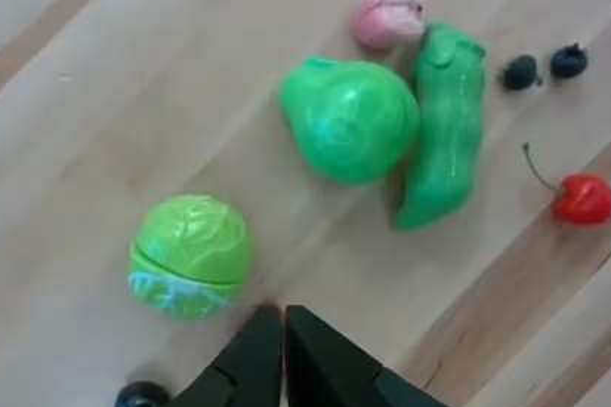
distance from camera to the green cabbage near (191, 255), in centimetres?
It's about 18cm away.
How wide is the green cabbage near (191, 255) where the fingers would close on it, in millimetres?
Just about 47mm.
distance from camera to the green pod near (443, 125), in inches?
Approximately 8in.
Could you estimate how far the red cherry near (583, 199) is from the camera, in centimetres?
It's about 22cm away.
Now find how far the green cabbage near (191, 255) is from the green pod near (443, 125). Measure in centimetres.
Looks like 12cm.
